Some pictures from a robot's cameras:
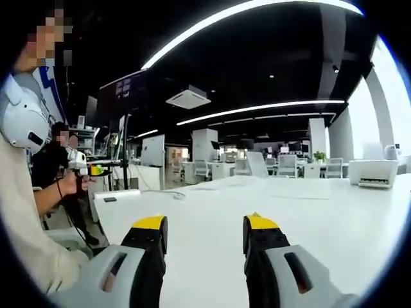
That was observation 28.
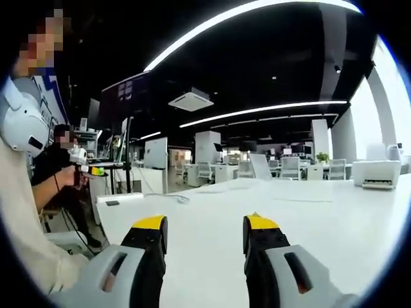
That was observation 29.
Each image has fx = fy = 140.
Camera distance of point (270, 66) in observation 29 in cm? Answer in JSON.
{"answer_cm": 210}
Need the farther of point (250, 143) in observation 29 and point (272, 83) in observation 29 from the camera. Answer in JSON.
{"answer": "point (250, 143) in observation 29"}
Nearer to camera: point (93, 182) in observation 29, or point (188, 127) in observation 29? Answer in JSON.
{"answer": "point (93, 182) in observation 29"}
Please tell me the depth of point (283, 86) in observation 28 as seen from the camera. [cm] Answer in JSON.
{"answer_cm": 274}
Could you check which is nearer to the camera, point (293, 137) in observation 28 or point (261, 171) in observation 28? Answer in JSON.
{"answer": "point (261, 171) in observation 28"}
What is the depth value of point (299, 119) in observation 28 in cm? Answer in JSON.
{"answer_cm": 451}
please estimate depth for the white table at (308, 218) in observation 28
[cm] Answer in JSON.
{"answer_cm": 26}
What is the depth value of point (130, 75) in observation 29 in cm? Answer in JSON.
{"answer_cm": 226}
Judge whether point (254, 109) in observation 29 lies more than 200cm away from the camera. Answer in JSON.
{"answer": true}
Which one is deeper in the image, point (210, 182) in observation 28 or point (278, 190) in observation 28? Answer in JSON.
{"answer": "point (210, 182) in observation 28"}
